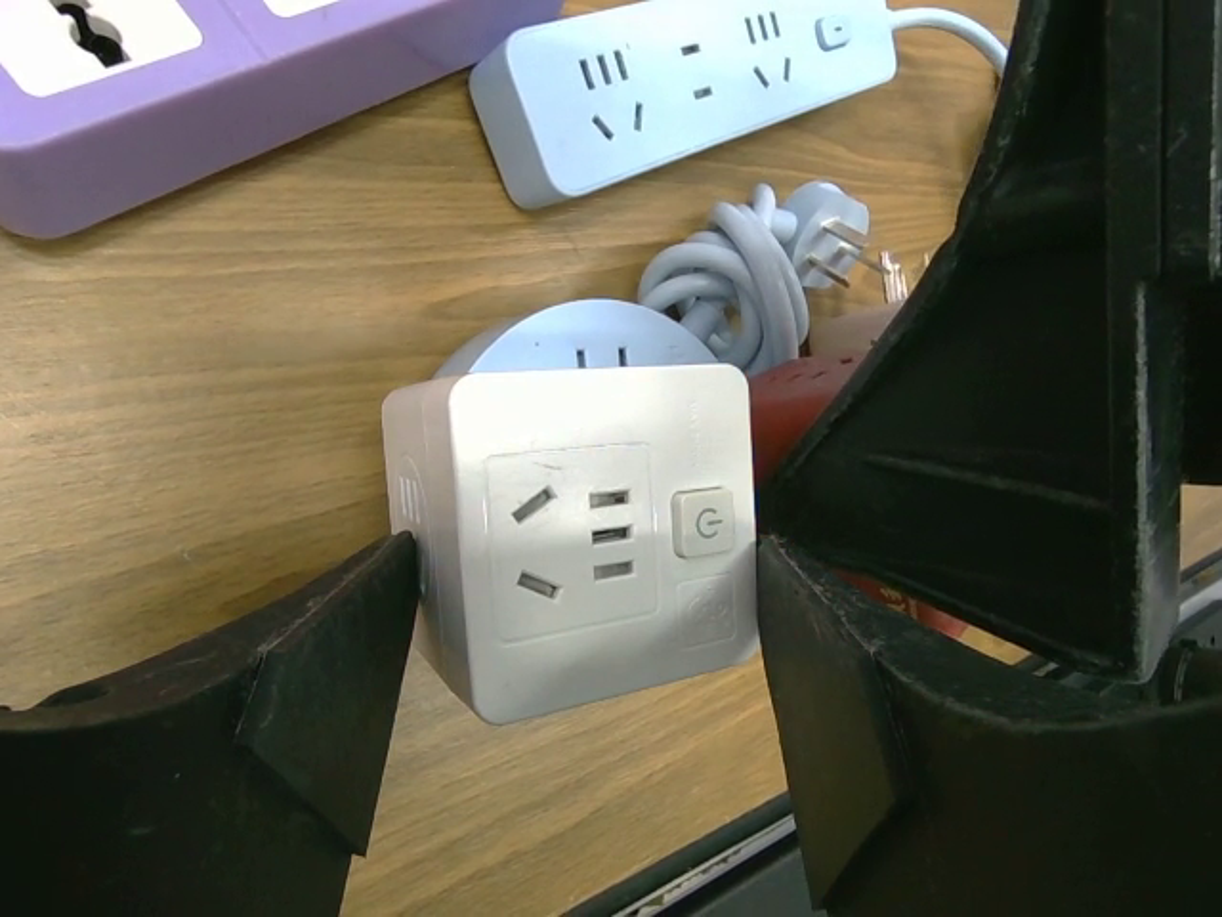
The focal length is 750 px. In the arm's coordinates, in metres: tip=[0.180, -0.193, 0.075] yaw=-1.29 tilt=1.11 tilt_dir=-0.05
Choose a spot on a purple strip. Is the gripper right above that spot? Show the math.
Purple strip: pixel (230, 77)
Spot straight below the gripper: (586, 550)
Gap right in the image ≈ -0.067 m
Gap up in the image ≈ 0.094 m
Image right, in the arm's axes = (cos(yaw), sin(yaw)) = (cos(-1.29), sin(-1.29)) = (0.277, -0.961)
Image up, in the arm's axes = (-sin(yaw), cos(yaw)) = (0.961, 0.277)
Move = gap right × image right + gap up × image up = -0.067 × (0.277, -0.961) + 0.094 × (0.961, 0.277) = (0.072, 0.090) m
New position = tip + move = (0.180, -0.193) + (0.072, 0.090) = (0.252, -0.103) m
Distance to move = √(0.072² + 0.090²) = 0.115 m
Lined up (within 0.02 m)? 0.115 ≥ 0.02, so no
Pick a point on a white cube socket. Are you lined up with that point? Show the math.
White cube socket: pixel (573, 547)
Spot straight below the gripper: (586, 550)
Gap right in the image ≈ -0.014 m
Gap up in the image ≈ 0.001 m
Image right, in the arm's axes = (cos(yaw), sin(yaw)) = (cos(-1.29), sin(-1.29)) = (0.277, -0.961)
Image up, in the arm's axes = (-sin(yaw), cos(yaw)) = (0.961, 0.277)
Move = gap right × image right + gap up × image up = -0.014 × (0.277, -0.961) + 0.001 × (0.961, 0.277) = (-0.003, 0.014) m
New position = tip + move = (0.180, -0.193) + (-0.003, 0.014) = (0.177, -0.179) m
Distance to move = √((-0.003)² + 0.014²) = 0.014 m
Lined up (within 0.02 m)? 0.014 < 0.02, so yes
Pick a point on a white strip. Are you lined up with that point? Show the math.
White strip: pixel (690, 77)
Spot straight below the gripper: (586, 550)
Gap right in the image ≈ 0.054 m
Gap up in the image ≈ 0.141 m
Image right, in the arm's axes = (cos(yaw), sin(yaw)) = (cos(-1.29), sin(-1.29)) = (0.277, -0.961)
Image up, in the arm's axes = (-sin(yaw), cos(yaw)) = (0.961, 0.277)
Move = gap right × image right + gap up × image up = 0.054 × (0.277, -0.961) + 0.141 × (0.961, 0.277) = (0.150, -0.013) m
New position = tip + move = (0.180, -0.193) + (0.150, -0.013) = (0.330, -0.206) m
Distance to move = √(0.150² + (-0.013)²) = 0.151 m
Lined up (within 0.02 m)? 0.151 ≥ 0.02, so no
